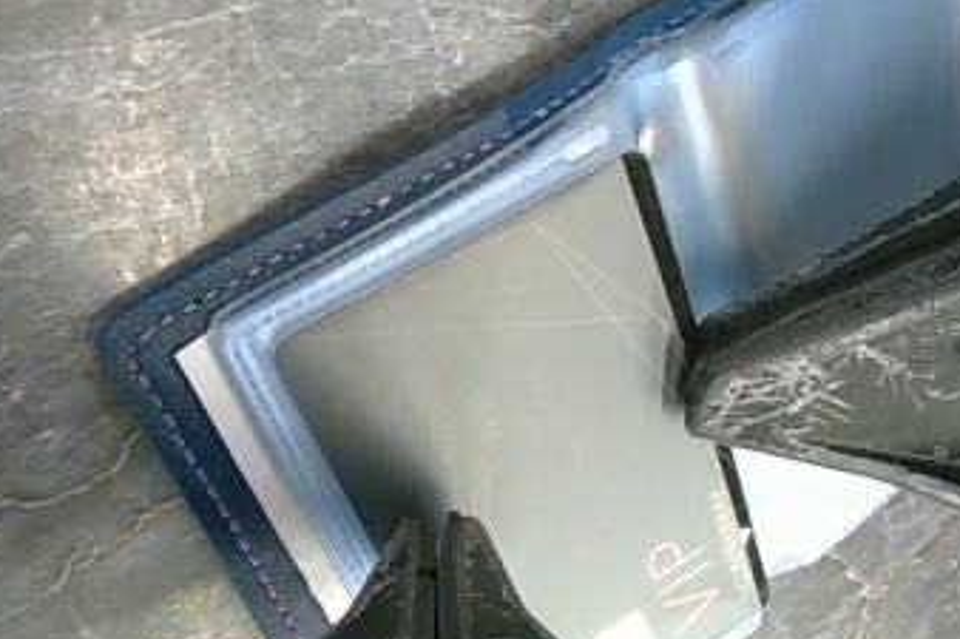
- Tell me whether the grey credit card near <521, 390> is left or right of the end effector.
- Right
- How far must the jaws travel forward to reach the level of the grey credit card near <521, 390>?
- About 1.8 cm
